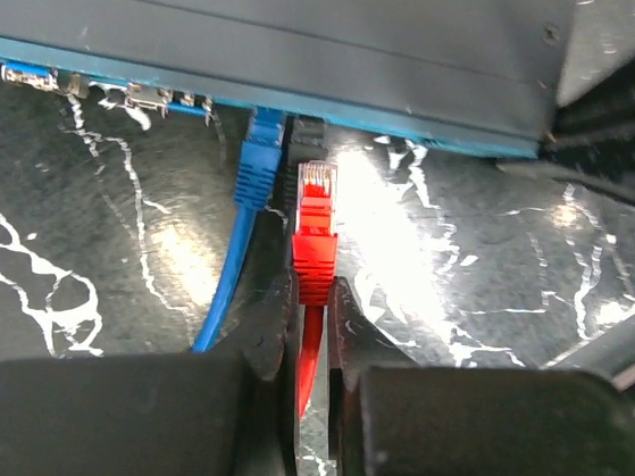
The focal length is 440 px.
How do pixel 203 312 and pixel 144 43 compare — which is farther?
pixel 203 312

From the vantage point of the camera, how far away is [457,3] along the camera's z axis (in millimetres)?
122

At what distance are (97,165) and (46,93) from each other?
0.029m

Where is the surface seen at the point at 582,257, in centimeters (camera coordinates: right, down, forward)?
(11.4, 0.8, 18.9)

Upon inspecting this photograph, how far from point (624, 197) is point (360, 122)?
0.069 metres

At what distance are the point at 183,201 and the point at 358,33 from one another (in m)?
0.088

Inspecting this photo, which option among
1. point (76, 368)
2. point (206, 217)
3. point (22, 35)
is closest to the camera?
point (76, 368)

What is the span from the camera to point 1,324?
167 mm

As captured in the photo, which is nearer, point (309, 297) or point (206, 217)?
point (309, 297)

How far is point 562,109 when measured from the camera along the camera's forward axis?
0.432ft

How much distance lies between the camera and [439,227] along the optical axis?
179mm

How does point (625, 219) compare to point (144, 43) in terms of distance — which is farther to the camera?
point (625, 219)

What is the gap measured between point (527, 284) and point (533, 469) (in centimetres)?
17.5

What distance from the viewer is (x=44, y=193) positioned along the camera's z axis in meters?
0.160

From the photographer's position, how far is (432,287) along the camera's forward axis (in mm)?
184

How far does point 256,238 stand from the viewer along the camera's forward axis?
0.171m

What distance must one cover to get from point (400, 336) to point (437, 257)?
96 millimetres

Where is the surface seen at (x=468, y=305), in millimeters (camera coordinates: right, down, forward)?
(64, 28, 187)

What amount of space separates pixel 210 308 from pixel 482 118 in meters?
0.116

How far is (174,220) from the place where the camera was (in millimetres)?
167

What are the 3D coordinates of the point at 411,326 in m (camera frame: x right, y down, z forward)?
(0.039, 0.037, 0.185)

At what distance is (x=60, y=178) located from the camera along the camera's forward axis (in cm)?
16.0

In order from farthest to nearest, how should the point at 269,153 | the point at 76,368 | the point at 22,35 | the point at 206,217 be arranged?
the point at 206,217 > the point at 269,153 > the point at 22,35 > the point at 76,368
